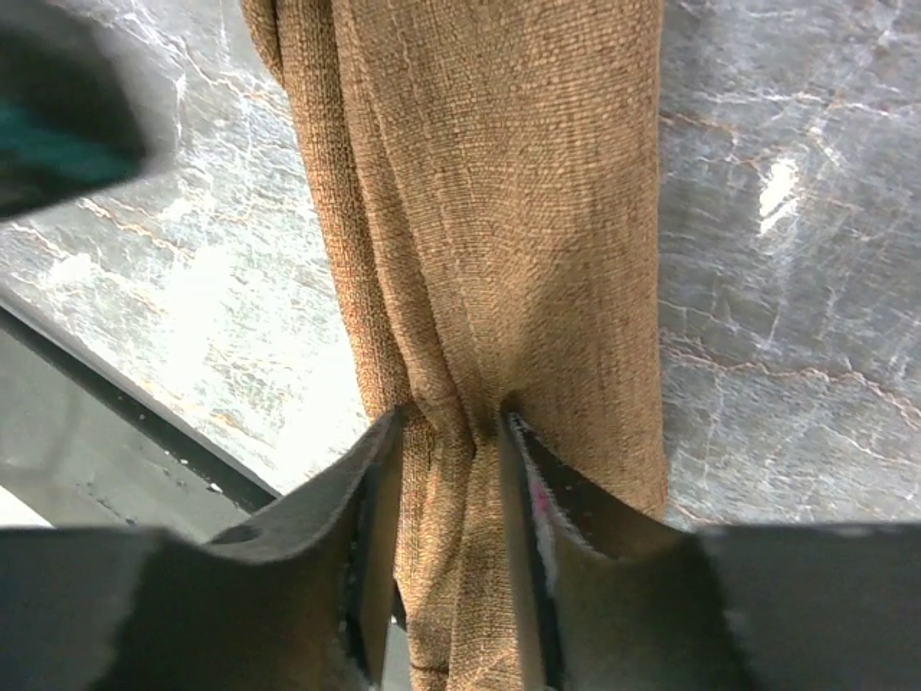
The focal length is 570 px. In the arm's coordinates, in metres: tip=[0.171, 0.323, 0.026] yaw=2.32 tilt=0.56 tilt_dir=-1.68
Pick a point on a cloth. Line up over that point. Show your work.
Cloth: at (478, 133)
Where the gripper would land: (450, 425)
Error right in the picture ≈ 0.008 m
Error up in the picture ≈ 0.073 m
Picture right, in the arm's axes = (cos(yaw), sin(yaw)) = (cos(2.32), sin(2.32)) = (-0.681, 0.732)
Picture up, in the arm's axes = (-sin(yaw), cos(yaw)) = (-0.732, -0.681)
Move = error right × picture right + error up × picture up = 0.008 × (-0.681, 0.732) + 0.073 × (-0.732, -0.681) = (-0.059, -0.044) m
New position = tip + move = (0.171, 0.323) + (-0.059, -0.044) = (0.112, 0.279) m
Length of the move = √((-0.059)² + (-0.044)²) = 0.074 m
Lined up already (within 0.02 m)? 0.074 ≥ 0.02, so no
